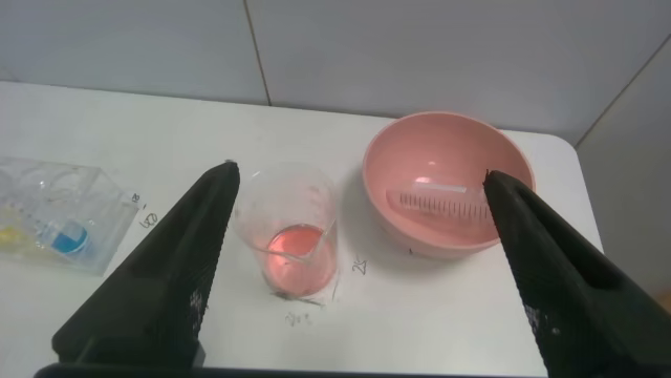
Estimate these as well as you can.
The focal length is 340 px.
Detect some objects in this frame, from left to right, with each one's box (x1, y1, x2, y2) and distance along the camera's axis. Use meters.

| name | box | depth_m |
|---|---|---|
| clear plastic bag | [0, 158, 138, 274] | 0.292 |
| clear plastic cup | [233, 163, 338, 297] | 0.341 |
| pink bowl | [363, 111, 535, 258] | 0.356 |

